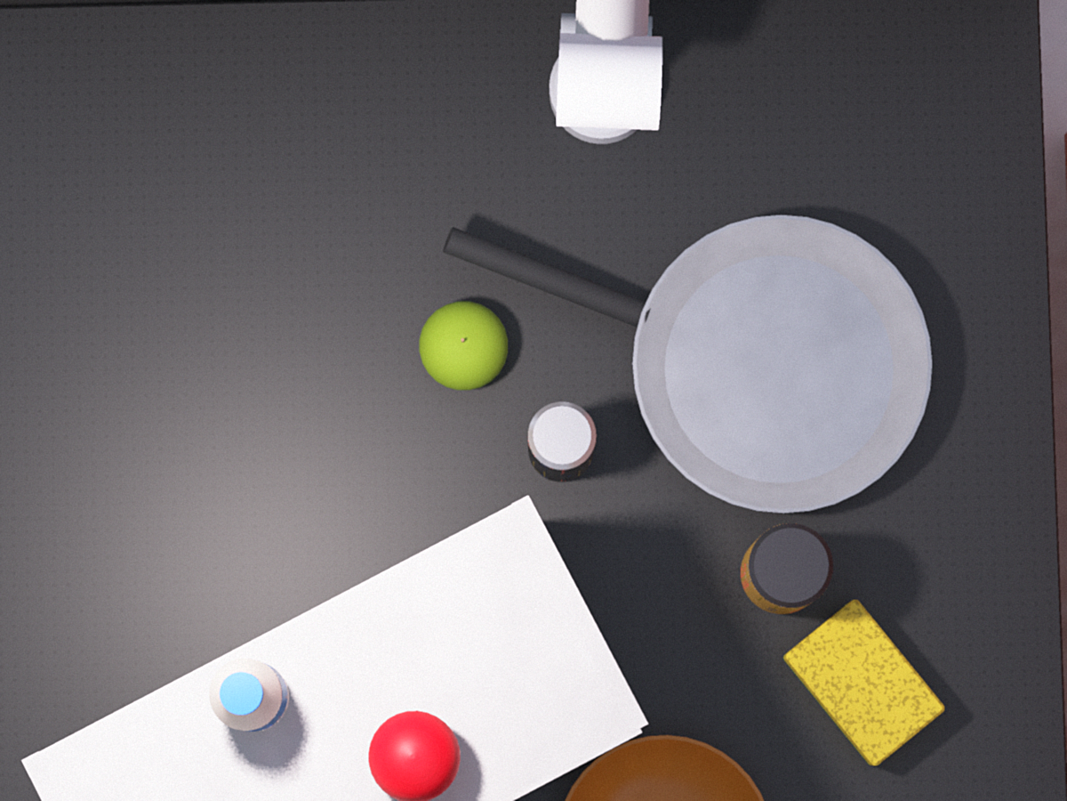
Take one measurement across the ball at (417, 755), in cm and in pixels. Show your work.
Actual span ≈ 6.5 cm
Edges: (368, 755), (459, 755)
Span in the image = 459 − 368 = 91 px
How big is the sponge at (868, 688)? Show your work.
Actual span ≈ 11.3 cm
Edges: (819, 627), (909, 739)
Span in the image = √((909 − 819)² + (739 − 627)²) = 144 px
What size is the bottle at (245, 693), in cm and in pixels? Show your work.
Actual span ≈ 5.7 cm
Edges: (210, 687), (287, 702)
Span in the image = √((287 − 210)² + (702 − 687)²) = 78 px
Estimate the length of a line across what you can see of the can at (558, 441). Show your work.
Actual span ≈ 5.2 cm
Edges: (528, 441), (595, 441)
Span in the image = 595 − 528 = 67 px
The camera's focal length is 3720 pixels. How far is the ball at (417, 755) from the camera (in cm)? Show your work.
Distance = focal length × actual span / span in the image = 3720 × 6.5 / 91 = 265.7 cm
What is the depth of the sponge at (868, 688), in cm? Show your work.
Distance = focal length × actual span / span in the image = 3720 × 11.3 / 144 = 291.9 cm
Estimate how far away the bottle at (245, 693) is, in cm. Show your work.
Distance = focal length × actual span / span in the image = 3720 × 5.7 / 78 = 271.8 cm
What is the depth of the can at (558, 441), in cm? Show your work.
Distance = focal length × actual span / span in the image = 3720 × 5.2 / 67 = 288.7 cm
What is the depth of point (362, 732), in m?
2.72
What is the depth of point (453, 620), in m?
2.73
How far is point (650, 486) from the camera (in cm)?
302.1
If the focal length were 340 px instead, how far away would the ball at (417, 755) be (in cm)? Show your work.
Distance = focal length × actual span / span in the image = 340 × 6.5 / 91 = 24.3 cm
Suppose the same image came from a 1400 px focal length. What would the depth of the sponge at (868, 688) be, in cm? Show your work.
Distance = focal length × actual span / span in the image = 1400 × 11.3 / 144 = 109.9 cm
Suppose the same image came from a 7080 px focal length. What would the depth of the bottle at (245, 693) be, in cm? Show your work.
Distance = focal length × actual span / span in the image = 7080 × 5.7 / 78 = 517.4 cm
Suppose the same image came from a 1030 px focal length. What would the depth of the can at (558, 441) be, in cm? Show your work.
Distance = focal length × actual span / span in the image = 1030 × 5.2 / 67 = 79.9 cm
